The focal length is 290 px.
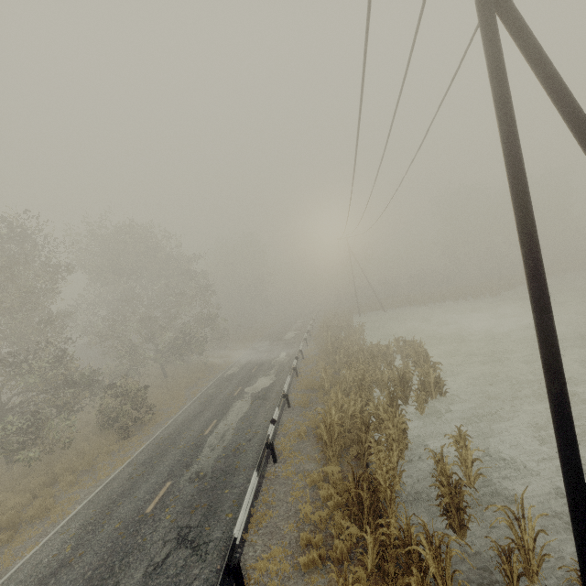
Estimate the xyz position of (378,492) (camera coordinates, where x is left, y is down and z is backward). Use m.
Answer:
(-2.21, 5.14, -7.57)

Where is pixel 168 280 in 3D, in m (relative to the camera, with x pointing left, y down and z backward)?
(13.02, -1.29, -30.53)

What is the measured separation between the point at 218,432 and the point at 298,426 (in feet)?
13.8

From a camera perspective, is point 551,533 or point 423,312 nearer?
point 551,533

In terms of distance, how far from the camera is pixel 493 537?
281 inches

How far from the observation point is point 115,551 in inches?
340

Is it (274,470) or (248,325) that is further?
(248,325)

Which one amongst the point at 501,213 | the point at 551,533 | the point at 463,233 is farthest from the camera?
the point at 463,233

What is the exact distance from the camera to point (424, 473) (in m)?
9.71

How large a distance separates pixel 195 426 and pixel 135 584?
30.1 feet

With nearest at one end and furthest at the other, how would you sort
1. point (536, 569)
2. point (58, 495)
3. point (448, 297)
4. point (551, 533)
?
point (536, 569) < point (551, 533) < point (58, 495) < point (448, 297)

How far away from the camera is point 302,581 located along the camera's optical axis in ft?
22.3

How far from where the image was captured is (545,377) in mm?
4715

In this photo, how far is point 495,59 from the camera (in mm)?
4453

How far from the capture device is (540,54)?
14.3 feet

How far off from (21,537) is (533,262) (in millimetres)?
17512

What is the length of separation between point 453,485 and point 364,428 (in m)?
3.50

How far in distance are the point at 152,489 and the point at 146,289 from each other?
76.8 feet

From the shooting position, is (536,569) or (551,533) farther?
(551,533)

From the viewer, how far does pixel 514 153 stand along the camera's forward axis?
4.49 m

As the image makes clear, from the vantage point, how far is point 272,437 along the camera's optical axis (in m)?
13.5

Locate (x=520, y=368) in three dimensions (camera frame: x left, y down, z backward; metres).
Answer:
(-12.43, 4.12, -16.00)

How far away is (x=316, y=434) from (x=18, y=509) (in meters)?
13.1
